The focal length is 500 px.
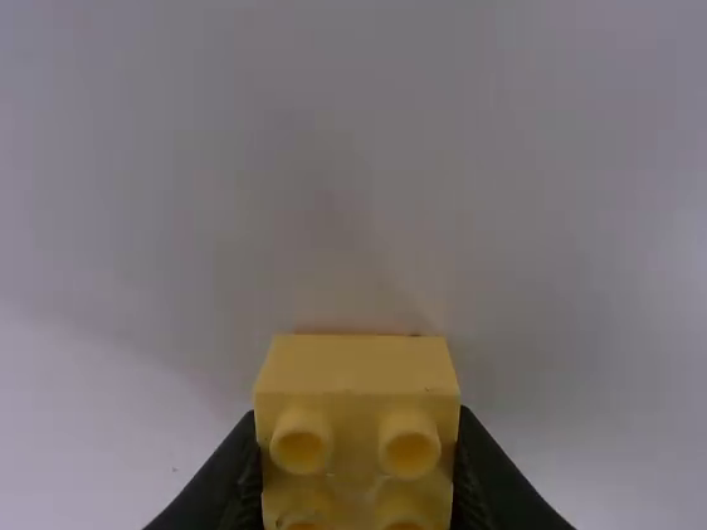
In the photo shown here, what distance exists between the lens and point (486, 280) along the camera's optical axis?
87mm

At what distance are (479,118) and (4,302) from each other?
3.92 inches

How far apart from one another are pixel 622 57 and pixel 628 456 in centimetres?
8.2

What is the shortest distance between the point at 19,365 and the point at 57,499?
5.2cm

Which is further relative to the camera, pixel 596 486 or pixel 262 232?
pixel 596 486

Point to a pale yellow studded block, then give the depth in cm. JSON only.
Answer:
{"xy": [357, 375], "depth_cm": 7.6}

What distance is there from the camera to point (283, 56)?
71mm

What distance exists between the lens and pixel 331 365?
0.078 meters

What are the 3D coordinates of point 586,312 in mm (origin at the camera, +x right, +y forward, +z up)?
(42, 89, -9)

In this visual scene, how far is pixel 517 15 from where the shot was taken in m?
0.065

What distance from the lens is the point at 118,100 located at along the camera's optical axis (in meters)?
0.076

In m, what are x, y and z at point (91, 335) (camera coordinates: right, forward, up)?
(-0.055, 0.103, -0.015)

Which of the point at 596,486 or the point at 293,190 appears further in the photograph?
the point at 596,486

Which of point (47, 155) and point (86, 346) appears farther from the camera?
point (86, 346)

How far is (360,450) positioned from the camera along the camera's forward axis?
2.95 inches

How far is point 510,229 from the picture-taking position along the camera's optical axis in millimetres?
82

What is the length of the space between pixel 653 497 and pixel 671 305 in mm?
53

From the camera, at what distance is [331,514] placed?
0.079 m
